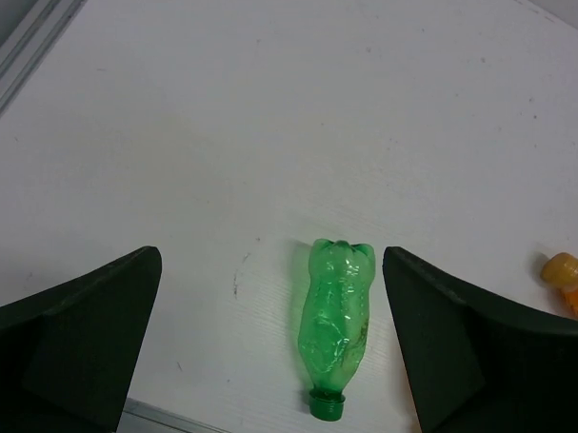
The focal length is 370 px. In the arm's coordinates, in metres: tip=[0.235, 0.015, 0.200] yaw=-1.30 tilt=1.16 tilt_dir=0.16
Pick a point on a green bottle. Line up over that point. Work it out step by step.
Green bottle: pixel (332, 337)
Spot straight below the gripper: (225, 288)
Gap right in the image ≈ 0.088 m
Gap up in the image ≈ -0.042 m
Image right, in the arm's axes = (cos(yaw), sin(yaw)) = (cos(-1.30), sin(-1.30)) = (0.267, -0.964)
Image up, in the arm's axes = (-sin(yaw), cos(yaw)) = (0.964, 0.267)
Move = gap right × image right + gap up × image up = 0.088 × (0.267, -0.964) + (-0.042) × (0.964, 0.267) = (-0.017, -0.096) m
Target = tip + move = (0.235, 0.015) + (-0.017, -0.096) = (0.218, -0.081) m
Distance to move = √((-0.017)² + (-0.096)²) = 0.097 m
Lined up already (within 0.02 m)? 0.097 ≥ 0.02, so no
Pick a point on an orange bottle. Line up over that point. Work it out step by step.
Orange bottle: pixel (565, 272)
Spot straight below the gripper: (225, 288)
Gap right in the image ≈ 0.376 m
Gap up in the image ≈ 0.020 m
Image right, in the arm's axes = (cos(yaw), sin(yaw)) = (cos(-1.30), sin(-1.30)) = (0.267, -0.964)
Image up, in the arm's axes = (-sin(yaw), cos(yaw)) = (0.964, 0.267)
Move = gap right × image right + gap up × image up = 0.376 × (0.267, -0.964) + 0.020 × (0.964, 0.267) = (0.120, -0.357) m
Target = tip + move = (0.235, 0.015) + (0.120, -0.357) = (0.355, -0.342) m
Distance to move = √(0.120² + (-0.357)²) = 0.377 m
Lined up already (within 0.02 m)? 0.377 ≥ 0.02, so no
